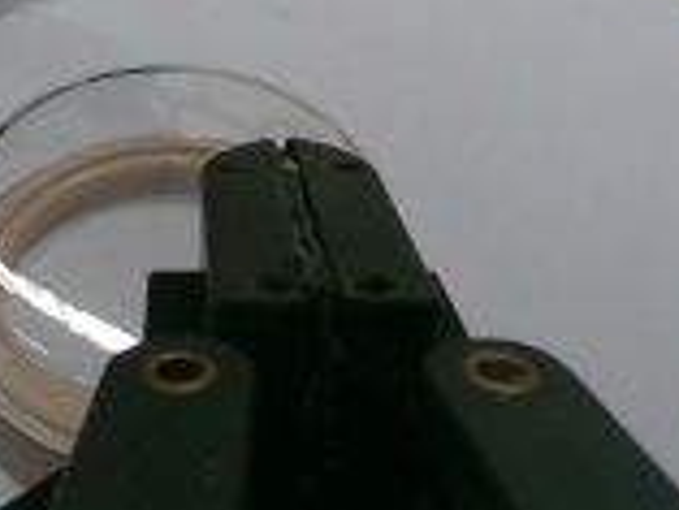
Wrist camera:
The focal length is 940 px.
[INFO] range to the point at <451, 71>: 39.3 centimetres
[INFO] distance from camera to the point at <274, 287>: 8.6 centimetres
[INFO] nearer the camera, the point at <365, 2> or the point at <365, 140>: The point at <365, 140>
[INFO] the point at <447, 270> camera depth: 31.1 centimetres
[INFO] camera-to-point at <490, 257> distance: 31.7 centimetres
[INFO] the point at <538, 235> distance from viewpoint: 32.8 centimetres
